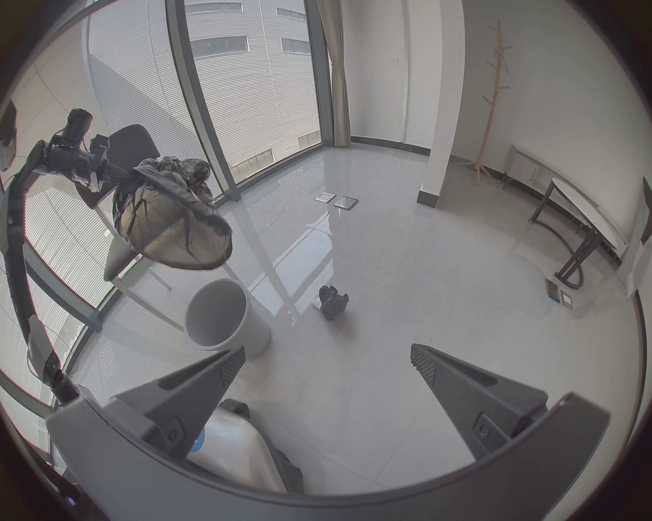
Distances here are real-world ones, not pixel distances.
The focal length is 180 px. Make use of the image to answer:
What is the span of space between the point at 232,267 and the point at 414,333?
89.8 centimetres

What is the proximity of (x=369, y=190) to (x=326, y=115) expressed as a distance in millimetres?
1423

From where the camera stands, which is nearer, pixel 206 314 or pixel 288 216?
pixel 206 314

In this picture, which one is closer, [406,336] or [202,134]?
[406,336]

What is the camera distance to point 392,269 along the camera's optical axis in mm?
763

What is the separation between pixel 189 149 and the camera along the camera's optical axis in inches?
37.90

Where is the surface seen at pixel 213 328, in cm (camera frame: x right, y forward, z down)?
(-38.6, 52.8, 23.4)

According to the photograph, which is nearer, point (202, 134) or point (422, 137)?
point (202, 134)

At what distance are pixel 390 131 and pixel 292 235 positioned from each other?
6.417 ft

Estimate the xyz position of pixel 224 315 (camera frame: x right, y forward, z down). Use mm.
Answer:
(-367, 579, 198)

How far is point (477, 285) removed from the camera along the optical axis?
2.133ft

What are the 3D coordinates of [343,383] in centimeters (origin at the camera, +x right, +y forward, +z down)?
(6.2, 49.7, 39.3)

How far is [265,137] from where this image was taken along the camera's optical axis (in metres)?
1.435

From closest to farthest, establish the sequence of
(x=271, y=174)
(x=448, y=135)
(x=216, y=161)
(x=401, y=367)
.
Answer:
1. (x=401, y=367)
2. (x=448, y=135)
3. (x=216, y=161)
4. (x=271, y=174)

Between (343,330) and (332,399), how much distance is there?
23.9cm

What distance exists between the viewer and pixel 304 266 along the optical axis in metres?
0.824

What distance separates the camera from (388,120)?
5.606 feet

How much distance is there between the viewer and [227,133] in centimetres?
112.5

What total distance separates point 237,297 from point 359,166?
154.4cm

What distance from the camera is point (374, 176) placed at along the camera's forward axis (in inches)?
53.95

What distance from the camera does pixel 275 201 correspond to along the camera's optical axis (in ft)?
4.070

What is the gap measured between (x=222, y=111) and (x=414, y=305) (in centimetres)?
182.3

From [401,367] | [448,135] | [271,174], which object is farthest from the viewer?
[271,174]
